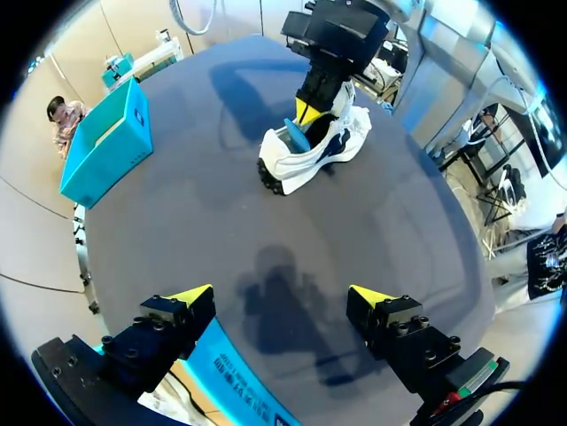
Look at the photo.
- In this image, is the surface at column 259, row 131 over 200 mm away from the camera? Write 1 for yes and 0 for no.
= 1
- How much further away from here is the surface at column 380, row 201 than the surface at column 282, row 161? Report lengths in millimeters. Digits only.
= 70
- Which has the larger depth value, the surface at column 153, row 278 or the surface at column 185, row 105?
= surface at column 185, row 105
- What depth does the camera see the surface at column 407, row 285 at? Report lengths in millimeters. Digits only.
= 291
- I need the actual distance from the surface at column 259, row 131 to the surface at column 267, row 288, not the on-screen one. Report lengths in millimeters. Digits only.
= 335
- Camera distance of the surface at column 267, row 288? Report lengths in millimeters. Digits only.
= 298
